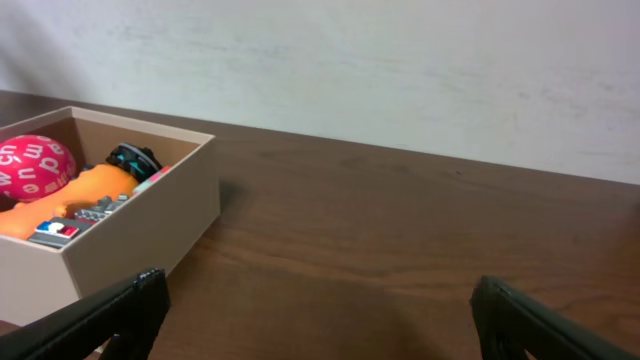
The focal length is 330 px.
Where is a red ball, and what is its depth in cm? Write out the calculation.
Pixel: (36, 159)
Edge pixels: (37, 136), (37, 198)
Size in the image = 198 - 136 = 62 px
Physical size: about 5.7 cm
Distance from the camera = focal length * physical size / size in the image = 330 * 5.7 / 62 = 30.3 cm
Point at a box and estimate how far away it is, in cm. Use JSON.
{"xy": [145, 236], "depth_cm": 25.7}
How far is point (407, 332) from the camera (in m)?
0.278
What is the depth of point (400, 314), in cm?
29.4
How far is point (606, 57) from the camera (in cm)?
49.8
